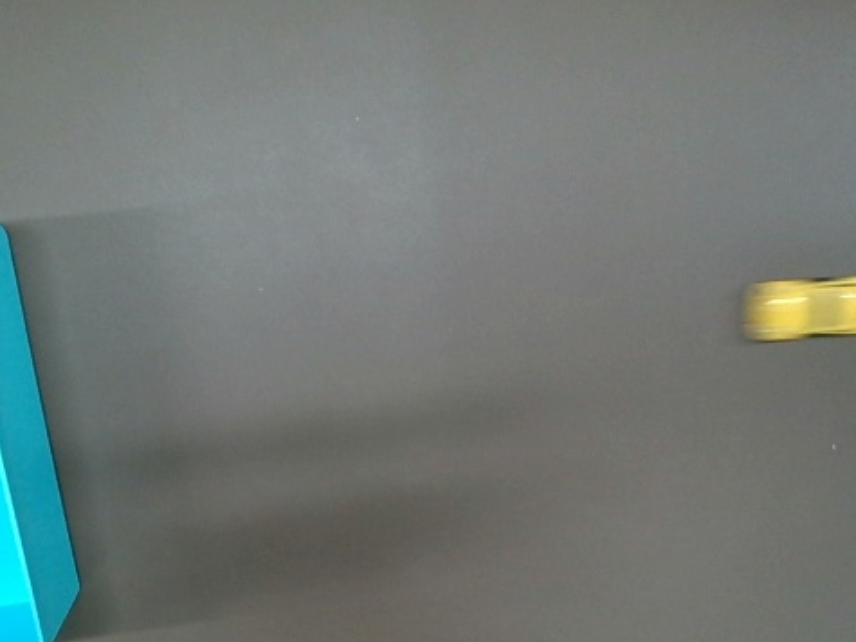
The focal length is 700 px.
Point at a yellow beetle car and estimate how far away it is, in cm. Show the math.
Pixel: (784, 309)
Edges: (823, 278), (826, 333)
Size in pixels = sqrt((826 - 823)^2 + (333 - 278)^2) = 55 px
Physical size ≈ 4.4 cm
Depth = focal length * physical size / size in pixels = 700 * 4.4 / 55 = 56.0 cm
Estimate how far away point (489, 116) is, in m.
0.51
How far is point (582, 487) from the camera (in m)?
0.57
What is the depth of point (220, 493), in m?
0.55
